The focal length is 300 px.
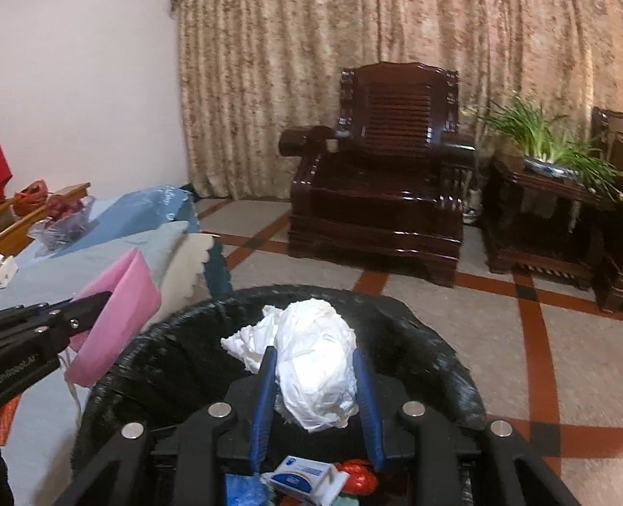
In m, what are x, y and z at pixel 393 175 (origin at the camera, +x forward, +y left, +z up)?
(1.463, -0.422, 0.407)

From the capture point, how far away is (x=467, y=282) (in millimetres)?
1176

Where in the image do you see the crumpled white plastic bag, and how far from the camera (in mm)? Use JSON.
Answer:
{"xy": [316, 364], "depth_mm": 105}

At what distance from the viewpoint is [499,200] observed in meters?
1.441

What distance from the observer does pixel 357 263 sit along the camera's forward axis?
138.9cm

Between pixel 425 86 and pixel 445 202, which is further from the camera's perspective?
pixel 425 86

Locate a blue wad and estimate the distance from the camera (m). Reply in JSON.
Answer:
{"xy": [243, 503], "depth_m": 0.266}

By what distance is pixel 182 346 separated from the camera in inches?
11.52

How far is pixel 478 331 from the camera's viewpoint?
0.914 meters

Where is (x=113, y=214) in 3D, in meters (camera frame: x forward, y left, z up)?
(0.843, 0.677, 0.146)

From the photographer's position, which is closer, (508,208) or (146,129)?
(508,208)

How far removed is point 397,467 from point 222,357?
0.297 metres

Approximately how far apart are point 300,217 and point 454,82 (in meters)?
1.139

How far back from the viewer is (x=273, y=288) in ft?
1.084

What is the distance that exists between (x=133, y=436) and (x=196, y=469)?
0.023 meters

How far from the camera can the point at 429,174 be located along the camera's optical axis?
1498 millimetres

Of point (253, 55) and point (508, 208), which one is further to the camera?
point (253, 55)

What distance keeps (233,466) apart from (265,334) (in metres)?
0.074

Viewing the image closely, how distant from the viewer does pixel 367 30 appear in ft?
4.761
